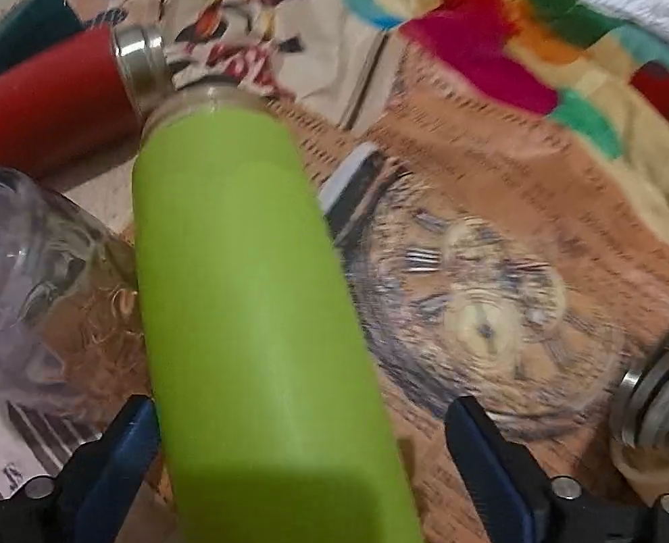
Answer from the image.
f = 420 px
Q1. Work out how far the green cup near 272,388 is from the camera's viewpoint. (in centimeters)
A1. ~9.3 cm

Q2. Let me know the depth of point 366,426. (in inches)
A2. ~3.8 in

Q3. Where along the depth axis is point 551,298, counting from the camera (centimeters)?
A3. ~17.5 cm

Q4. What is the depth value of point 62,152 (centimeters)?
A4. ~16.3 cm

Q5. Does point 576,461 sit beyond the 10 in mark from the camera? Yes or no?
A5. no

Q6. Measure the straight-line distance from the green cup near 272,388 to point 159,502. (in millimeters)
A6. ~93 mm

